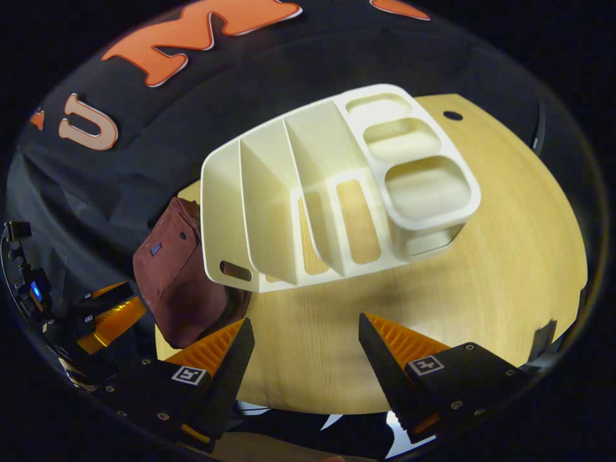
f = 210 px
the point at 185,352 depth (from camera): 8.2 cm.
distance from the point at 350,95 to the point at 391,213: 20.4 cm.
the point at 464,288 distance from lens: 22.6 cm.
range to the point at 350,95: 22.6 cm.
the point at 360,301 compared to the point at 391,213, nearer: The point at 391,213.
